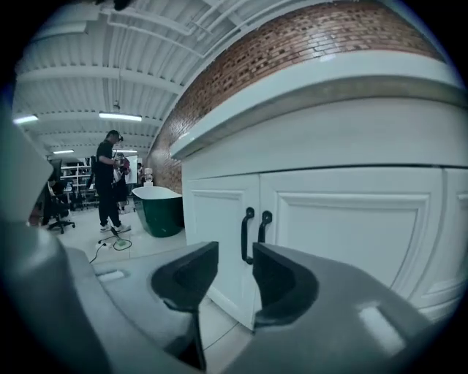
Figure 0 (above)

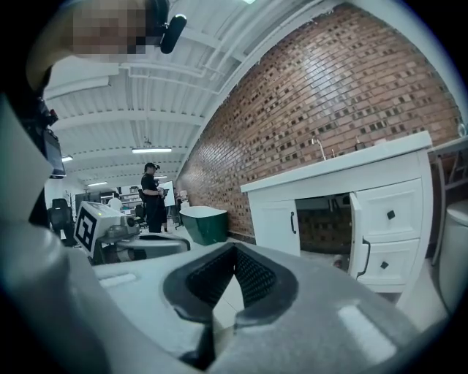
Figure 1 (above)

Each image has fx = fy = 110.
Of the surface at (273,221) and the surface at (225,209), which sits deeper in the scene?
surface at (225,209)
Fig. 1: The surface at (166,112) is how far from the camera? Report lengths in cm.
206.9
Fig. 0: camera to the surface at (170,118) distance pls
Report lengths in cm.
207.7
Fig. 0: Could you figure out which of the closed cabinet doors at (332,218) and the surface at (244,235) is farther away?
surface at (244,235)
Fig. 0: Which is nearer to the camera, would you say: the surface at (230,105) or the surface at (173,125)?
surface at (230,105)
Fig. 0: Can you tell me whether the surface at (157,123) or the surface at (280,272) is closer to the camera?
surface at (280,272)
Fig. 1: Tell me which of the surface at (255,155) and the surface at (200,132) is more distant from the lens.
surface at (200,132)
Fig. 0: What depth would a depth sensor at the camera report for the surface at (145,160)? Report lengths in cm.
441.2
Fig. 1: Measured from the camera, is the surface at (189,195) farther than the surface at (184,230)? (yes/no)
Yes.
